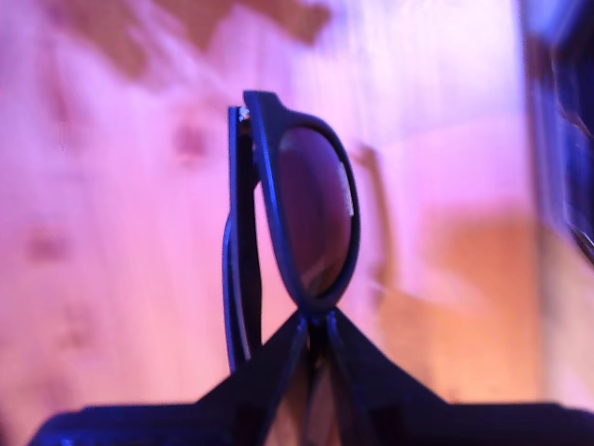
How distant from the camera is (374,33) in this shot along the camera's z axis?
170 millimetres

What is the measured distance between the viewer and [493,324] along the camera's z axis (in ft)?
0.567

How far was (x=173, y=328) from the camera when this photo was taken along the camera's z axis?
0.262 meters

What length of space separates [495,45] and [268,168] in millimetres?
105

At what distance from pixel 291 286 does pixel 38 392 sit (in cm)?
34.6

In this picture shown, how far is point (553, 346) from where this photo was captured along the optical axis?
0.164 metres

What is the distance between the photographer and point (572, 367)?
162 mm

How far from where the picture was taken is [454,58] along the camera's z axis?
0.159 metres

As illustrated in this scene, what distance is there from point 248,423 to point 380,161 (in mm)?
137

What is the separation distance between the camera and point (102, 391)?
0.310 meters

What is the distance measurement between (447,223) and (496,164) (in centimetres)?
2.9

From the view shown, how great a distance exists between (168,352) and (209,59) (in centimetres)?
17.6

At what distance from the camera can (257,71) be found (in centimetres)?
19.8

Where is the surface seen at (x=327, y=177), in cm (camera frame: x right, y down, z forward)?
(0.9, -1.3, 12.6)

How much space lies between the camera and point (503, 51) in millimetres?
151

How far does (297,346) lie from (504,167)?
0.108 metres

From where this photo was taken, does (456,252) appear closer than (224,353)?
Yes

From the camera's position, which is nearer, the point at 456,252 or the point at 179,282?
the point at 456,252

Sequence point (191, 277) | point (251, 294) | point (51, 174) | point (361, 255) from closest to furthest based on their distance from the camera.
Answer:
point (251, 294), point (361, 255), point (191, 277), point (51, 174)

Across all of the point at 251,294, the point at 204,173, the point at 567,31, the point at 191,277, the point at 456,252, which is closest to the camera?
the point at 251,294

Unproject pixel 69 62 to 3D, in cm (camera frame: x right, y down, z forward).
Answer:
(-13.3, -9.4, 25.2)

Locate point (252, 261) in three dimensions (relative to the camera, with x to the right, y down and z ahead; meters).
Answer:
(-0.013, 0.011, 0.121)

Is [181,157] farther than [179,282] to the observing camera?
No
